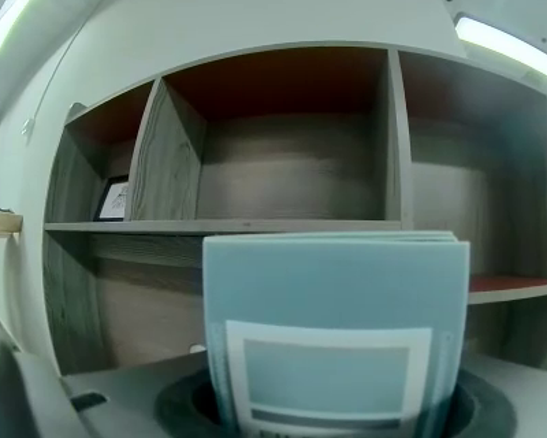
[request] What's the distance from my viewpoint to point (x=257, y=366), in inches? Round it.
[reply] Depth: 2 in.
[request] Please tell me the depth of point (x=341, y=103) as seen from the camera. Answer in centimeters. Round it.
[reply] Somewhere near 29 cm.
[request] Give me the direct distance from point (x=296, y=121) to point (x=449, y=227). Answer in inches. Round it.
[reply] approx 12 in
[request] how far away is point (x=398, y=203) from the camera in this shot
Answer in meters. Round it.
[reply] I'd estimate 0.16 m.
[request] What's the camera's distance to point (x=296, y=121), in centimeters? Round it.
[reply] The camera is 34 cm from point (x=296, y=121).
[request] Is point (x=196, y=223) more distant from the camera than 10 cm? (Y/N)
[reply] Y
